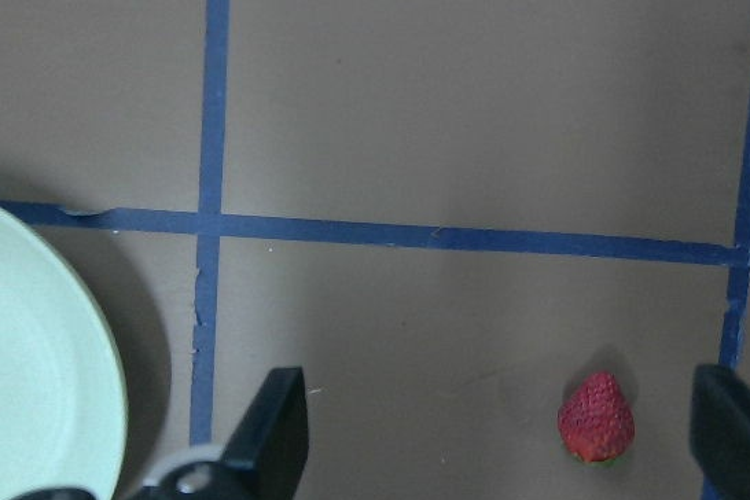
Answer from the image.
Distance from the fingertips to the plate at (62, 381): 21.6 centimetres.
